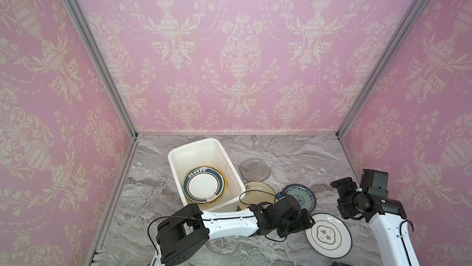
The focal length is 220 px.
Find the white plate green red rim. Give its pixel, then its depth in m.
(203, 185), 0.983 m
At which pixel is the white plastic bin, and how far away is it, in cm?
(207, 178), 99.8 cm
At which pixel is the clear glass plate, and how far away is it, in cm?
(252, 169), 108.2 cm
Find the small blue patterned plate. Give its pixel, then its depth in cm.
(307, 199), 97.4 cm
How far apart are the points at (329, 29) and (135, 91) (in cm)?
88.9
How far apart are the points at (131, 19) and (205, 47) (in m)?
0.291
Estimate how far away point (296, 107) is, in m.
1.133
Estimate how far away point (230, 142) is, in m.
1.200
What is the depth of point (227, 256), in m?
0.827
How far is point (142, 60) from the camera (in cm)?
94.4
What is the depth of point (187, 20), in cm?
82.0
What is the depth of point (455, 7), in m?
0.652
